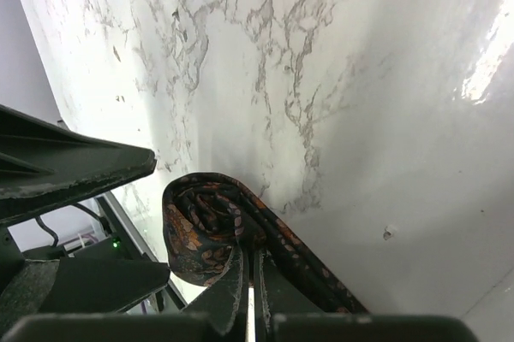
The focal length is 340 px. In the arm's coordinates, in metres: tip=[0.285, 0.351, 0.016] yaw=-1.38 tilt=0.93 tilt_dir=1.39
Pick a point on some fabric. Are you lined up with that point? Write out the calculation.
Fabric: at (212, 214)
Spot straight below the gripper: (253, 252)
Gap right in the picture ≈ -0.012 m
Gap up in the picture ≈ 0.020 m
Picture right, in the arm's axes = (cos(yaw), sin(yaw)) = (cos(-1.38), sin(-1.38)) = (0.190, -0.982)
Picture up, in the arm's axes = (-sin(yaw), cos(yaw)) = (0.982, 0.190)
Move = gap right × picture right + gap up × picture up = -0.012 × (0.190, -0.982) + 0.020 × (0.982, 0.190) = (0.017, 0.016) m
Goal = tip + move = (0.285, 0.351) + (0.017, 0.016) = (0.302, 0.367) m
Distance to move = √(0.017² + 0.016²) = 0.023 m
Lined up (within 0.02 m)? 0.023 ≥ 0.02, so no
